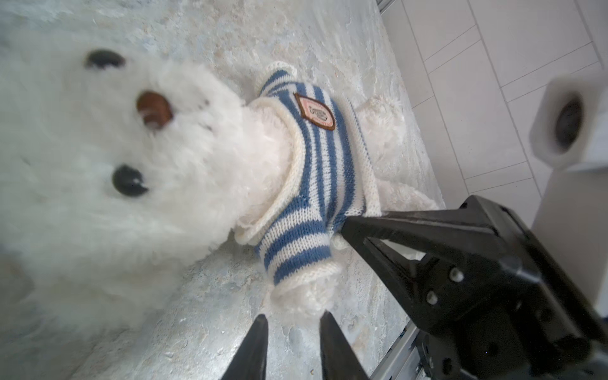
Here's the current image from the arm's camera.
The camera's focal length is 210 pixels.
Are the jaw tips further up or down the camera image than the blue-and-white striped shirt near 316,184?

The jaw tips are further down in the camera image.

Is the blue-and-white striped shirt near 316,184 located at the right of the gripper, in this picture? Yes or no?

yes

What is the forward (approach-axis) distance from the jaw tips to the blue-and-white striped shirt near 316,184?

The blue-and-white striped shirt near 316,184: 70 mm.

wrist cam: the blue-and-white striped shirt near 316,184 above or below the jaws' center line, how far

Target offset 34 mm up.

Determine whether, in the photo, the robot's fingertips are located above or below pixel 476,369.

The robot's fingertips appear above pixel 476,369 in the photo.

